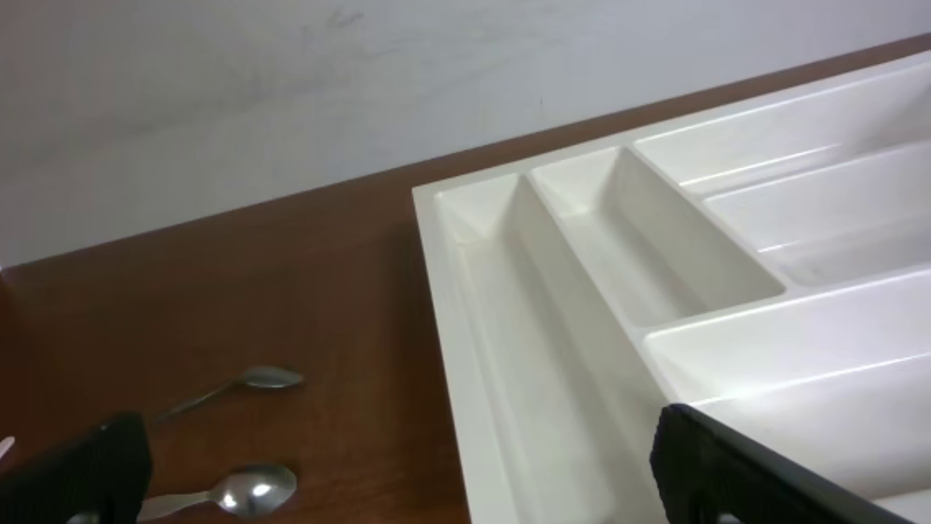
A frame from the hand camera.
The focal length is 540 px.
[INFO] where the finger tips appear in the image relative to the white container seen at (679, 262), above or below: Below.
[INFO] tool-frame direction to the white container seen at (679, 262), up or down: Down.
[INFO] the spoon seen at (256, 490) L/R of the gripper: Left.
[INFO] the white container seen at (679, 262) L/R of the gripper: Right.
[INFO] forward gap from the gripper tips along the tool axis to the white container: 9.6 inches.
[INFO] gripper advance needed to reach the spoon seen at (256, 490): 4.9 inches.
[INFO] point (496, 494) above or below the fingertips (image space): Below.
